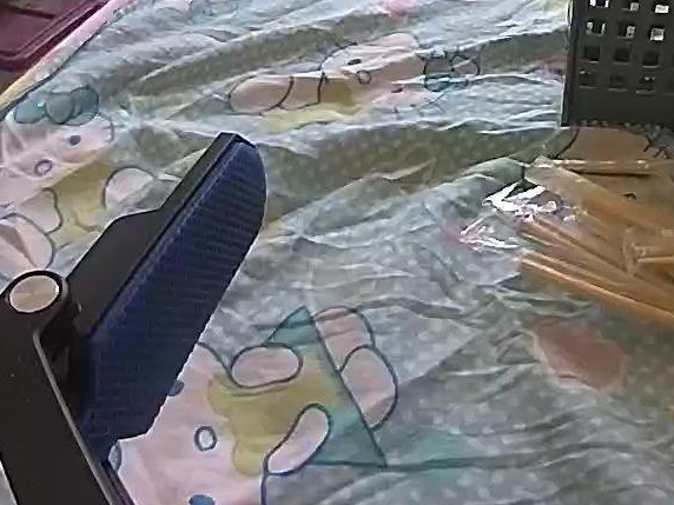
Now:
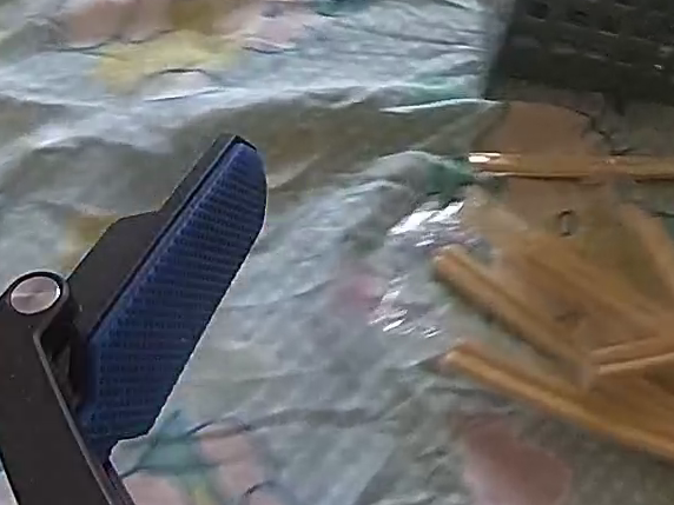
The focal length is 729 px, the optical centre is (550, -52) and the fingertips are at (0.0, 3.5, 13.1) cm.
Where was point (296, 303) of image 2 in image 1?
[404, 238]
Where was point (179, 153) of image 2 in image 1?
[321, 155]
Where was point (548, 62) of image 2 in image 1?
[607, 98]
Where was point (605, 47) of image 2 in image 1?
[650, 82]
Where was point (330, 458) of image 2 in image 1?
[421, 336]
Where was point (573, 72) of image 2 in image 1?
[629, 105]
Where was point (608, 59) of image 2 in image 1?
[655, 92]
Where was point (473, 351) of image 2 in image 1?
[541, 259]
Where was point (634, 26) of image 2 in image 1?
[669, 63]
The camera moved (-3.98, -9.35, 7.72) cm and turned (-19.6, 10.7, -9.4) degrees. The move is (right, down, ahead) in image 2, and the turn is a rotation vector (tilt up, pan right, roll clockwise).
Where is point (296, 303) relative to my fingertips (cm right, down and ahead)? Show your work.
Same point in image 1: (404, 238)
Lens distortion: large, but it mostly cancels out here
Corrected for the turn = (404, 238) rotated by (19.6, -10.7, 9.4) degrees = (244, -54)
Disparity in y = -54 - 303 = -357 px
Pixels from centre = -54 - (-52) = -2 px
Depth = (focal length * move down - pixels from centre * move ahead) / disparity = (729 * (-9.35) - (-2) * 7.72) / (-357) = (-6816.15 - (-15.44)) / (-357) = -6800.71 / (-357) = 19.0 cm
Right of the camera ~ -7.6 cm
Down from the camera ~ 10.7 cm
Offset = (right, down, depth) - fingertips = (-7.6, 10.7, 19.0) - (0.0, 3.5, 13.1) = (-7.6, 7.2, 5.9) cm
If I closed now, would that point be between the fingertips? no
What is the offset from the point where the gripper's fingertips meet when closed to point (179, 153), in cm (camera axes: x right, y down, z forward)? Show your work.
Same point in image 1: (321, 155)
Lens distortion: large, but it mostly cancels out here
Corrected for the turn = (321, 155) rotated by (19.6, -10.7, 9.4) degrees = (157, -147)
Disparity in y = -147 - 153 = -300 px
Pixels from centre = -147 - (-52) = -95 px
Depth = (focal length * move down - pixels from centre * move ahead) / disparity = (729 * (-9.35) - (-95) * 7.72) / (-300) = (-6816.15 - (-733.4)) / (-300) = -6082.75 / (-300) = 20.3 cm
Right of the camera ~ -11.8 cm
Down from the camera ~ 6.5 cm
Offset = (right, down, depth) - fingertips = (-11.8, 6.5, 20.3) - (0.0, 3.5, 13.1) = (-11.8, 3.0, 7.2) cm
If I closed now, would that point be between the fingertips? no
